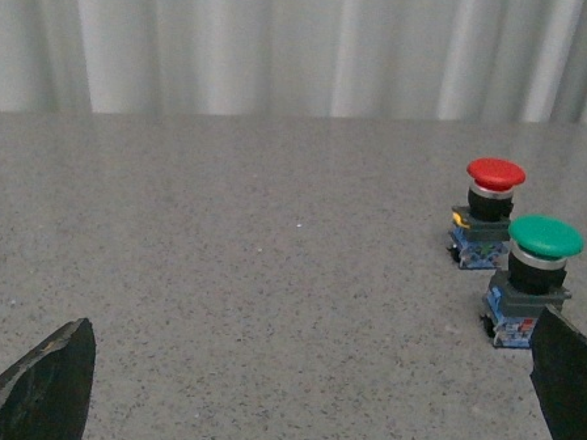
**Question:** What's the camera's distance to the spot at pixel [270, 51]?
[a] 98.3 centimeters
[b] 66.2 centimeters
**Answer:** [b] 66.2 centimeters

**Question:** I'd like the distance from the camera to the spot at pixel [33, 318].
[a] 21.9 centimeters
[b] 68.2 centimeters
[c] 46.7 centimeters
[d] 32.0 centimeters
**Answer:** [d] 32.0 centimeters

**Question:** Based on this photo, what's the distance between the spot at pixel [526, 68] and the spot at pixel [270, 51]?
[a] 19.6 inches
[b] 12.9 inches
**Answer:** [b] 12.9 inches

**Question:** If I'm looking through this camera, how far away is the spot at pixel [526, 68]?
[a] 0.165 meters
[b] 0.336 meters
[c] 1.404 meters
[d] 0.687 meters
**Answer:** [d] 0.687 meters

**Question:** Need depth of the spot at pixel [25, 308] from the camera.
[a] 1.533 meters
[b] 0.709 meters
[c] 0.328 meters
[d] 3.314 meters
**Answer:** [c] 0.328 meters

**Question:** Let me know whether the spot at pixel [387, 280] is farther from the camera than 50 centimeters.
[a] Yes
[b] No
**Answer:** [b] No

